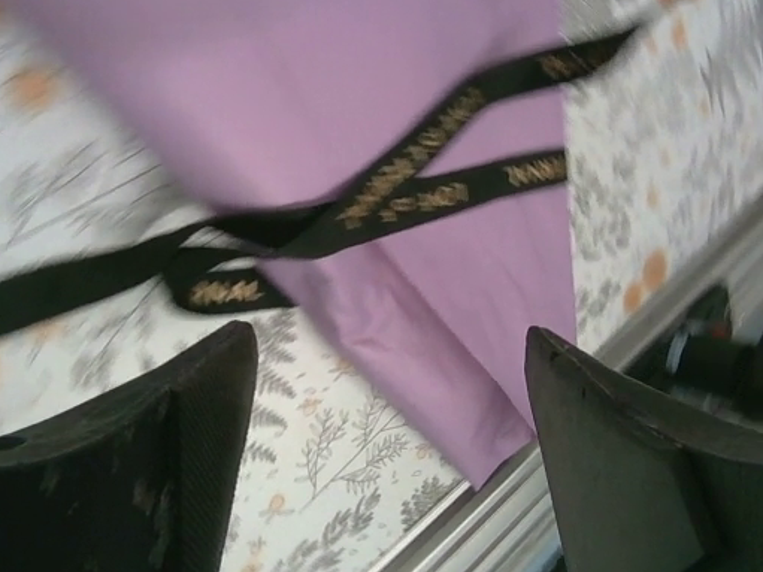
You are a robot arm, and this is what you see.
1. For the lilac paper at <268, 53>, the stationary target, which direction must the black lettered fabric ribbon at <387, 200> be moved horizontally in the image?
left
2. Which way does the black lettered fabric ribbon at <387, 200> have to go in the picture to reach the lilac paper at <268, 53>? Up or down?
up
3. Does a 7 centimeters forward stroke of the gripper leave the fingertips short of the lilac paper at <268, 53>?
yes
